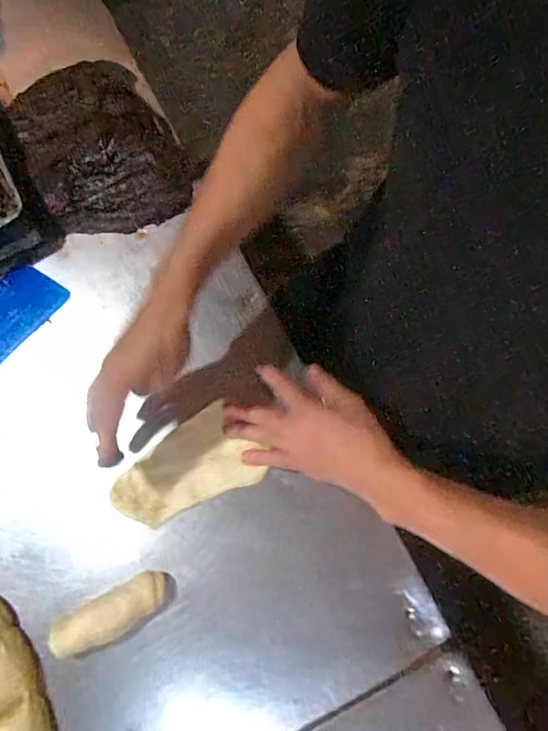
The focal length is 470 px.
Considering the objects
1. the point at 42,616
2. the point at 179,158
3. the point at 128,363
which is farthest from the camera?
the point at 179,158

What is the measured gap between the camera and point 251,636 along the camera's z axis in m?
0.471

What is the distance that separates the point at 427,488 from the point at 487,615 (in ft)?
0.548

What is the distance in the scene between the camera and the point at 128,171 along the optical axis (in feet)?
1.797

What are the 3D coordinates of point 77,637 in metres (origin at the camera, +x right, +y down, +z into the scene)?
(-0.172, 0.229, 0.422)

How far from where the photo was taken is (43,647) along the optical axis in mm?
439

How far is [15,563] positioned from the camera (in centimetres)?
46.2

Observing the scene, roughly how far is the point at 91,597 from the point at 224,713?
0.151 m

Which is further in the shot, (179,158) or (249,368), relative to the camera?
(179,158)

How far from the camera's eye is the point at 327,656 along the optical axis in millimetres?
469

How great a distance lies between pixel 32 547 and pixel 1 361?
0.661 ft

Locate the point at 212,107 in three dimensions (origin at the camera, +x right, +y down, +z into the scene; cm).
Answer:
(-7.6, -31.7, 53.2)

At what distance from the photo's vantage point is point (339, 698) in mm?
461

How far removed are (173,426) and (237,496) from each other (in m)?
0.094

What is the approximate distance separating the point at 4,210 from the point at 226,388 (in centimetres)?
36.8

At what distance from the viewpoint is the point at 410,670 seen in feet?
1.542

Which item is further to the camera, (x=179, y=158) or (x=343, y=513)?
(x=179, y=158)

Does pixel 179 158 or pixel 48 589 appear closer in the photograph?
pixel 48 589

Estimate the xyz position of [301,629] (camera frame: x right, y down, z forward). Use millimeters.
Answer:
(20, 236, 475)

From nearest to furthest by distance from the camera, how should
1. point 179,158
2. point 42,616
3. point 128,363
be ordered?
point 128,363, point 42,616, point 179,158

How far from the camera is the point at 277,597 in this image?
0.480m

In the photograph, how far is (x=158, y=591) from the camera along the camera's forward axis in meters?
0.443

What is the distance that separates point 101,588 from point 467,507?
13.03 inches
